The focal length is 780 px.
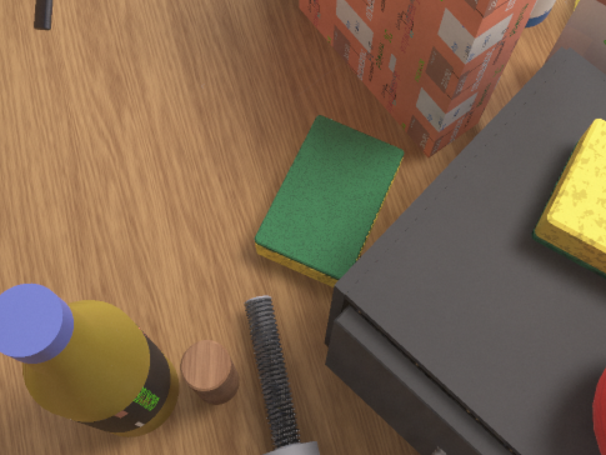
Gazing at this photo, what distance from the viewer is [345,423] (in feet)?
1.777

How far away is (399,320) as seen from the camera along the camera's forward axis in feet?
1.302

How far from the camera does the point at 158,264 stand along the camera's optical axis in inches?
22.70

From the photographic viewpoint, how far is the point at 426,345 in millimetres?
393

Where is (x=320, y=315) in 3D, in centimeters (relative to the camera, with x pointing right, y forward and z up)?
(1.3, 56.5, -6.3)

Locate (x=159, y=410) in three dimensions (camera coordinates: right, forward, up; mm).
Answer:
(-89, 504, -114)

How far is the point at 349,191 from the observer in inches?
22.11

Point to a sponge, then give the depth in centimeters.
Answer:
(329, 201), 55.9 centimeters

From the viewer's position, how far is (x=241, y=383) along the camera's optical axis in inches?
21.65

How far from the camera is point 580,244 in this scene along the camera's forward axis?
38.4 centimetres

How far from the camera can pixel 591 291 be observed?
402 mm
